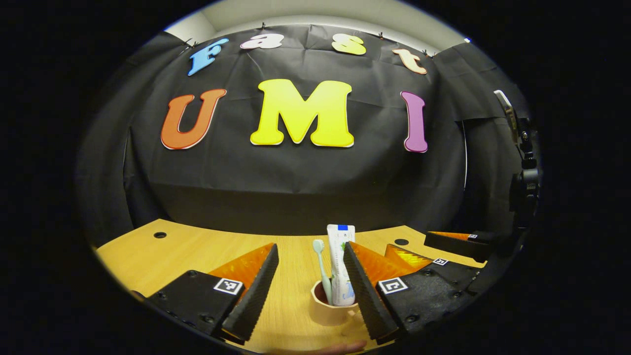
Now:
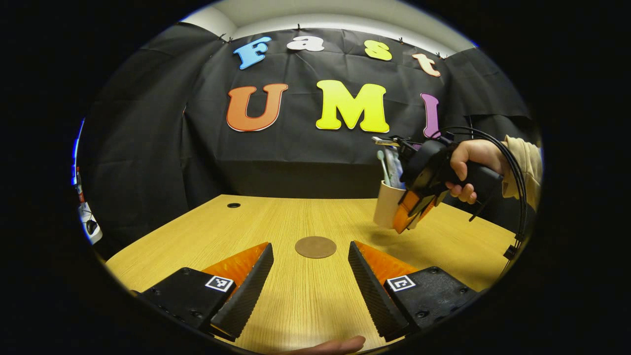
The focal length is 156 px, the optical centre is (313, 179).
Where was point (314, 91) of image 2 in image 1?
[255, 95]
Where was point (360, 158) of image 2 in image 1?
[308, 185]
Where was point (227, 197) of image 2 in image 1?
[161, 224]
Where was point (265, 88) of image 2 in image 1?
[202, 95]
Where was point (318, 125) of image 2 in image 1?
[253, 140]
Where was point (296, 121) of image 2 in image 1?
[228, 135]
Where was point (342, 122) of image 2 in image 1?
[285, 134]
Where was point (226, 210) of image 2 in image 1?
[152, 240]
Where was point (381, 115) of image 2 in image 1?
[342, 122]
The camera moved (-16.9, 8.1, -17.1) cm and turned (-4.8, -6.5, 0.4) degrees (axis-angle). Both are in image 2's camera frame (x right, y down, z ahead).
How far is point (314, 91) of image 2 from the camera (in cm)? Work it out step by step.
Match in image 1: (255, 95)
Lens distortion: too large to triangulate
Depth by eye ≈ 62.9 cm
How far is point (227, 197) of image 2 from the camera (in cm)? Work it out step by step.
Match in image 1: (161, 224)
Lens distortion: too large to triangulate
Depth by eye ≈ 59.4 cm
